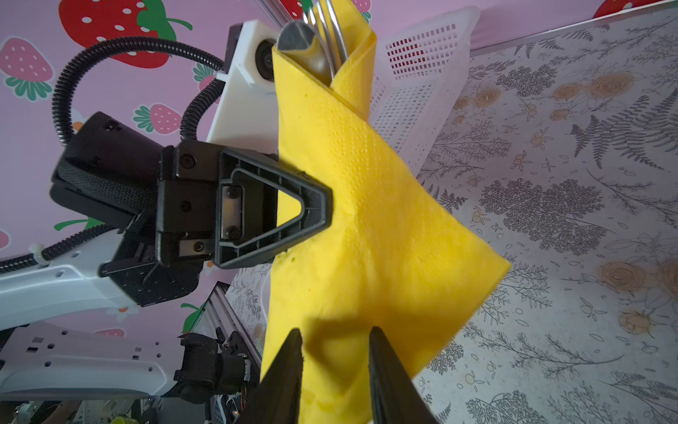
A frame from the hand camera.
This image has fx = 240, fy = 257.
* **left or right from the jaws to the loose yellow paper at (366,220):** right
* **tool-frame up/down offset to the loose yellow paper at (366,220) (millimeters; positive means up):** 43
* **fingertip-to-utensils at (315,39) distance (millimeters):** 121
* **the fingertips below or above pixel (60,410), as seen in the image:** above
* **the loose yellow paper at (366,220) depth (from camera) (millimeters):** 89
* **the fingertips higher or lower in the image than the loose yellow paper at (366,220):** lower
